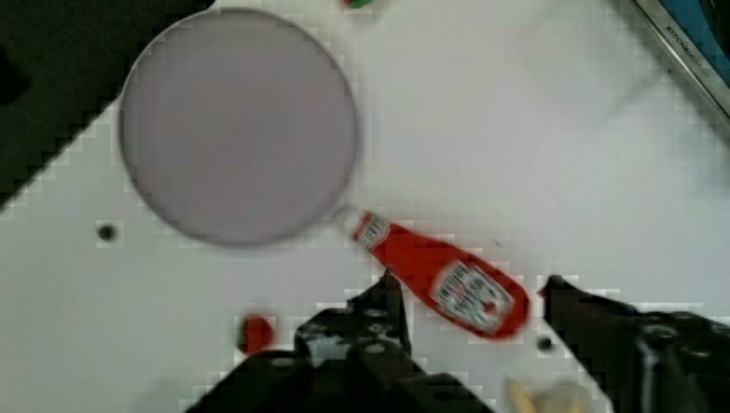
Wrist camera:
The picture puts the ketchup near x=439, y=277 at a depth of 49.7 centimeters.
The distance of pixel x=668, y=76 from the ketchup near x=439, y=277 is about 32.4 centimeters.
Seen from the camera, pixel x=384, y=141 lies at a depth of 53.4 centimeters.
Pixel x=668, y=76 is at a depth of 55.6 centimeters.
The distance from the camera to pixel x=257, y=288 is 53.7 centimeters.
Seen from the camera, pixel x=228, y=300 lies at a depth of 53.6 centimeters.
